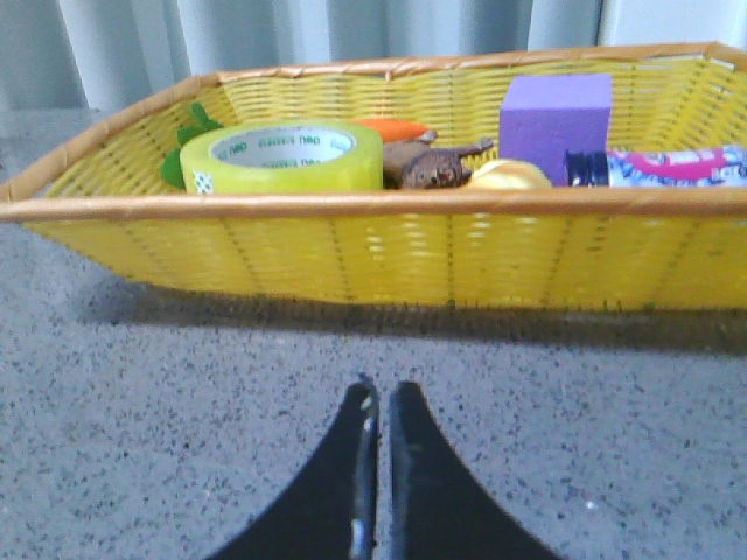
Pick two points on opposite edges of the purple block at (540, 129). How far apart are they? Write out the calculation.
Actual size ≈ 5.9 cm
Edges: (500, 129), (607, 129)
Size in the image = 607 − 500 = 107 px
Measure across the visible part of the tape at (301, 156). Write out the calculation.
Actual size ≈ 10.7 cm
Edges: (181, 159), (382, 155)
Size in the image = √((382 − 181)² + (159 − 155)²) = 201 px
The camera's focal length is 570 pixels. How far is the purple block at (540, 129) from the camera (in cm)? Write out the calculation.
Distance from the camera = focal length × actual size / size in the image = 570 × 5.9 / 107 = 31.4 cm
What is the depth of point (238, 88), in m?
0.472
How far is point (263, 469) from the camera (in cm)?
19.5
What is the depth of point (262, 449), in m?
0.203
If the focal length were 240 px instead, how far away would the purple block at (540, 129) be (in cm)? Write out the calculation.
Distance from the camera = focal length × actual size / size in the image = 240 × 5.9 / 107 = 13.2 cm
